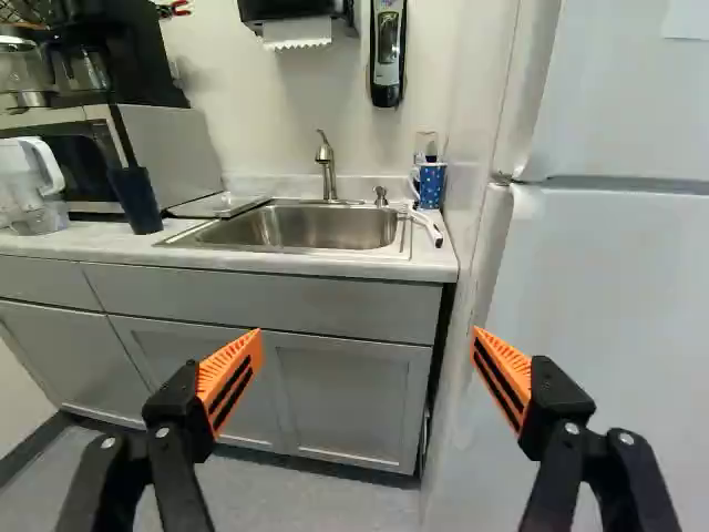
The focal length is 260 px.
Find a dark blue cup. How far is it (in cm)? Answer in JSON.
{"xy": [135, 198], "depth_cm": 65.8}
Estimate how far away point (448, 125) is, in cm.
87.1
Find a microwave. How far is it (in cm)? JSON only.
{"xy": [173, 156], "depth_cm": 84.8}
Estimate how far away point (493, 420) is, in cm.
47.4
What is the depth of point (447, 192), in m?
0.78
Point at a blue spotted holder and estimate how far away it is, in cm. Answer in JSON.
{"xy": [431, 184], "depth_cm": 84.9}
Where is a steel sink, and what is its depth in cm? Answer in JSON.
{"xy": [317, 228], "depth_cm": 98.5}
